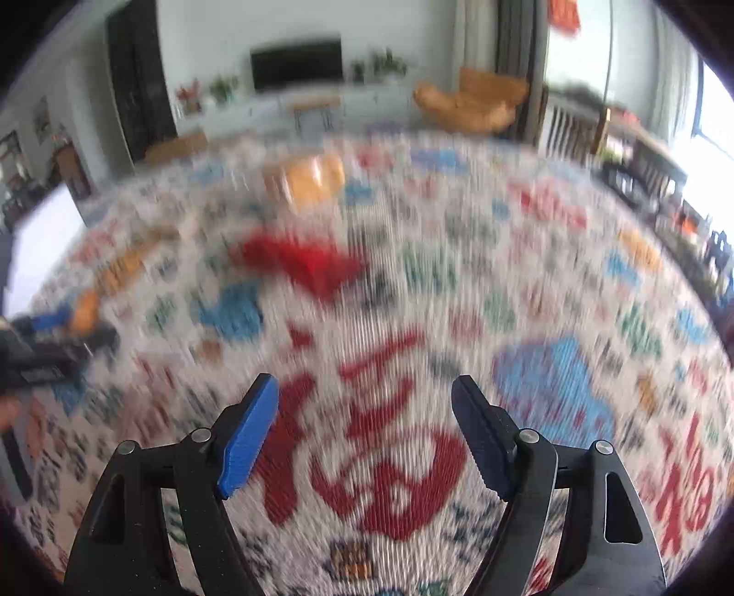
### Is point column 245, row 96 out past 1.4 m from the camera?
yes

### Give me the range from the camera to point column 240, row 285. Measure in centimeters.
It's about 20.2 cm away.

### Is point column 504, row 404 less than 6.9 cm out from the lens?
no

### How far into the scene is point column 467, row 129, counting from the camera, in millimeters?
Around 1407 mm.

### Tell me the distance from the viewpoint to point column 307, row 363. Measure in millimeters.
159 mm from the camera.

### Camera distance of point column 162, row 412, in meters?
It's 0.131 m away.

